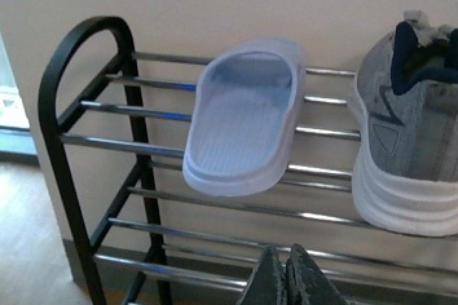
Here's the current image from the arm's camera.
Width-wise, the pale blue moulded slide sandal comes in at 9 cm.
